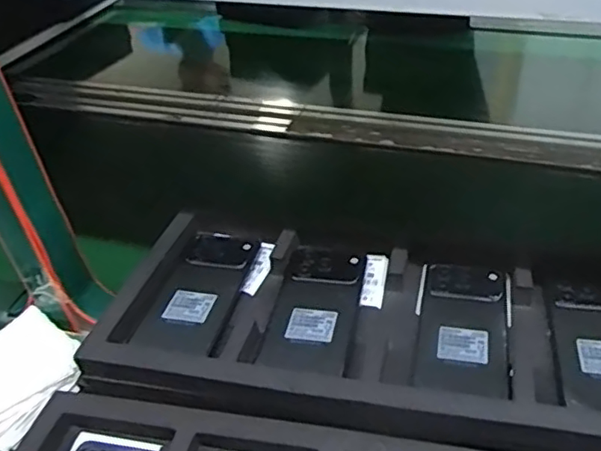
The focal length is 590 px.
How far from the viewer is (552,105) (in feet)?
7.095

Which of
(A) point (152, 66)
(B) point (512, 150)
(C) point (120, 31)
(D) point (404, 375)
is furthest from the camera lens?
(A) point (152, 66)

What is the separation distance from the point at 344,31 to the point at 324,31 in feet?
0.160

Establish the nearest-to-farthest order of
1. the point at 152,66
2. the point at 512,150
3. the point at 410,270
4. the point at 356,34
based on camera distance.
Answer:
1. the point at 410,270
2. the point at 512,150
3. the point at 356,34
4. the point at 152,66

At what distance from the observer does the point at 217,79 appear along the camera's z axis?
2.111 m

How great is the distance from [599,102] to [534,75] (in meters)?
0.260

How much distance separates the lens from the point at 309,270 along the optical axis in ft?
1.894

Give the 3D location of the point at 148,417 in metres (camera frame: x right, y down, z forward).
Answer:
(-0.122, 0.155, 0.492)

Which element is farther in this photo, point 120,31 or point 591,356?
point 120,31

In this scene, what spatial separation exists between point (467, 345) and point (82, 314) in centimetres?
38.9

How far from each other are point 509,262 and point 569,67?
1.822m

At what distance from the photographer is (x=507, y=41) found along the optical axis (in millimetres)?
2074

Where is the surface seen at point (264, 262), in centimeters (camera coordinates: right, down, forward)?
(-3.5, 3.8, 60.2)

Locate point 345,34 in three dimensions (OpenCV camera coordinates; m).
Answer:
(0.106, -0.439, 1.352)

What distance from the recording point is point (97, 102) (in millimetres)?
1077

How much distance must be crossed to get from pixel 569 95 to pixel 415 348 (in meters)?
1.960

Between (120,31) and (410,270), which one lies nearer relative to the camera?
(410,270)

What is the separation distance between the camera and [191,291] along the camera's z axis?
0.564 meters

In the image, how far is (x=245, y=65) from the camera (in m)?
1.474

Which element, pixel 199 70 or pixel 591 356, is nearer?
pixel 591 356

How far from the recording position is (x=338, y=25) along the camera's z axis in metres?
1.331

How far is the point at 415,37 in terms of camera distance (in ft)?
4.220

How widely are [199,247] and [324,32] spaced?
88.8cm
